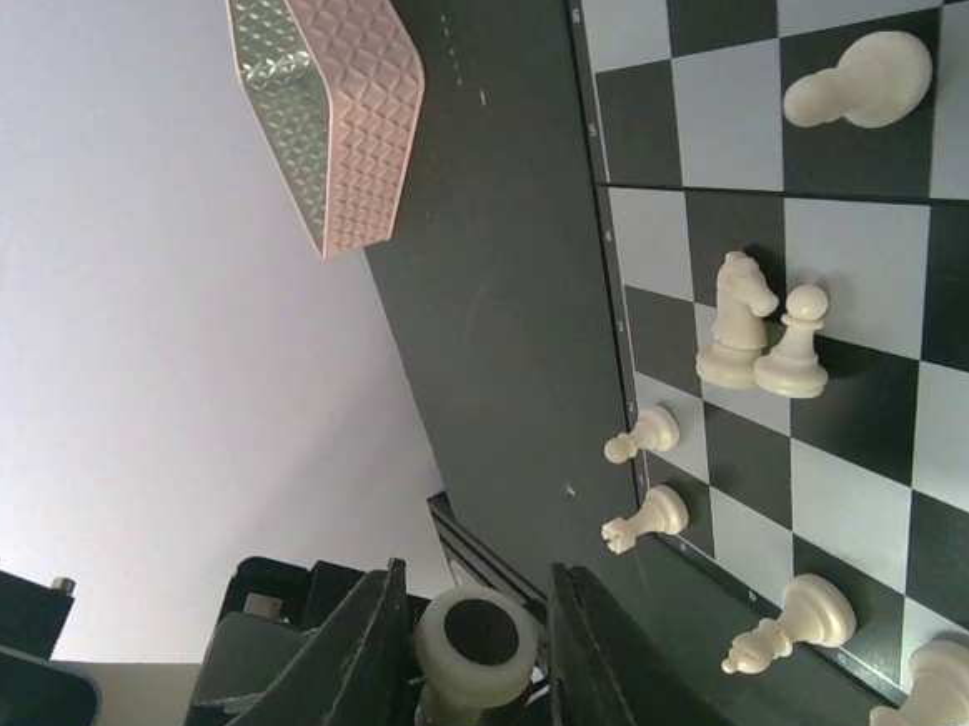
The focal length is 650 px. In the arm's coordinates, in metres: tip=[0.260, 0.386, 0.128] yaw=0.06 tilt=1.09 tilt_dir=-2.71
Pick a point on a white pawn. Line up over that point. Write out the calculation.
White pawn: pixel (790, 372)
Where the gripper would land: (478, 600)
Offset right in the picture: about -0.019 m (measured in the arm's xy plane; from this camera angle, the point appears right of the landing spot)
Offset up in the picture: about -0.014 m (measured in the arm's xy plane; from this camera angle, the point appears above the landing spot)
Picture right, in the arm's axes = (cos(yaw), sin(yaw)) = (cos(0.06), sin(0.06)) = (0.998, 0.060)
Picture up, in the arm's axes = (-sin(yaw), cos(yaw)) = (-0.060, 0.998)
Move = offset right * picture right + offset up * picture up = -0.019 * (0.998, 0.060) + (-0.014) * (-0.060, 0.998) = (-0.018, -0.015) m
Target = tip + move = (0.260, 0.386) + (-0.018, -0.015) = (0.242, 0.371) m
Distance to move = sqrt((-0.018)^2 + (-0.015)^2) = 0.023 m
Lined up before moving (within 0.02 m)? 0.023 >= 0.02, so no
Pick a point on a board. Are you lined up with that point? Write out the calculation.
Board: pixel (863, 487)
Where the gripper would land: (478, 600)
Offset right in the picture: about 0.004 m
Offset up in the picture: about -0.039 m (measured in the arm's xy plane; from this camera angle, the point appears above the landing spot)
Picture right, in the arm's axes = (cos(yaw), sin(yaw)) = (cos(0.06), sin(0.06)) = (0.998, 0.060)
Picture up, in the arm's axes = (-sin(yaw), cos(yaw)) = (-0.060, 0.998)
Move = offset right * picture right + offset up * picture up = 0.004 * (0.998, 0.060) + (-0.039) * (-0.060, 0.998) = (0.006, -0.039) m
Target = tip + move = (0.260, 0.386) + (0.006, -0.039) = (0.266, 0.347) m
Distance to move = sqrt(0.006^2 + (-0.039)^2) = 0.039 m
Lined up (within 0.02 m)? 0.039 >= 0.02, so no
